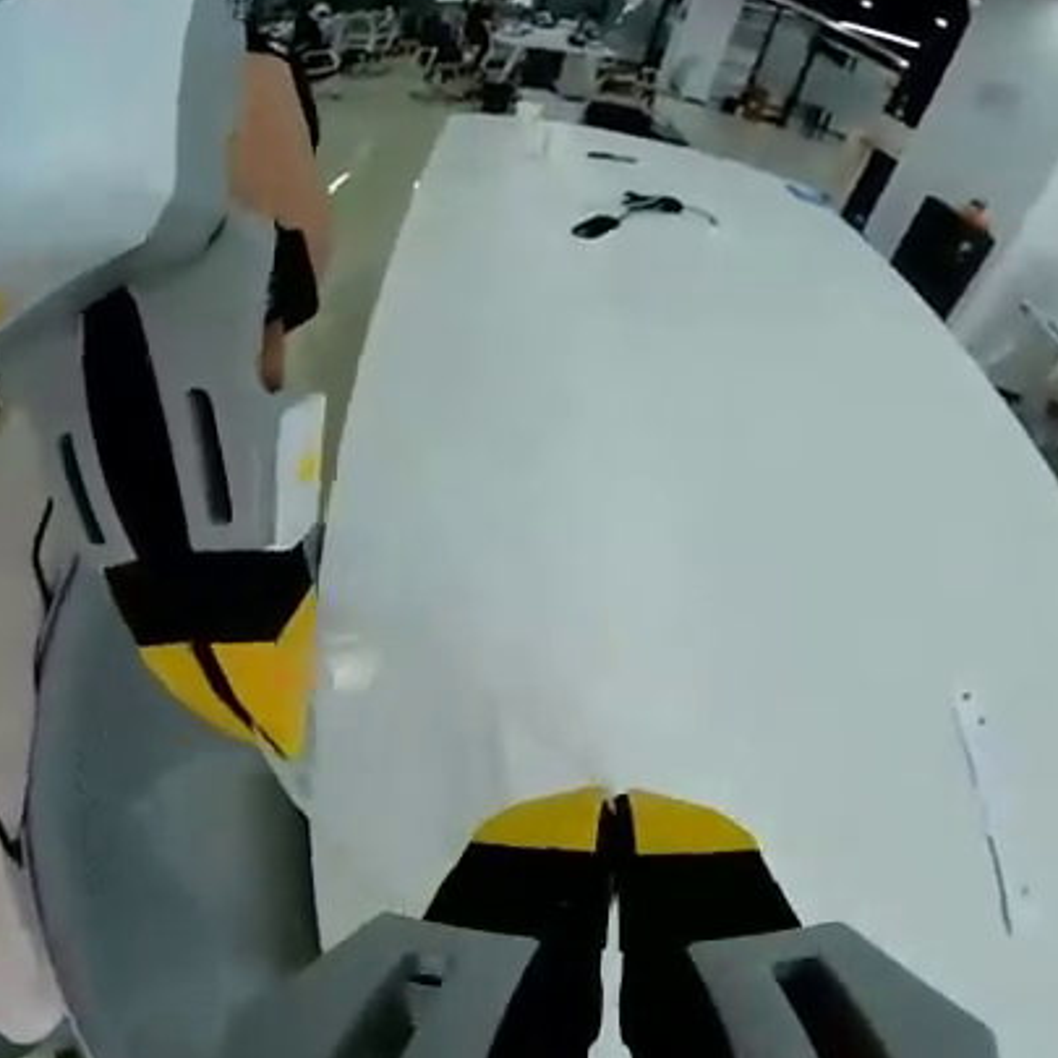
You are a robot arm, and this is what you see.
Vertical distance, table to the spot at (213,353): 12.7 in.
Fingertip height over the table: 9.9 in.
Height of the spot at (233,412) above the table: 12.3 in.
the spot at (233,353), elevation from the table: 12.7 in.
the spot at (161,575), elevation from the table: 11.0 in.
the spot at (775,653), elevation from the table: 0.0 in.
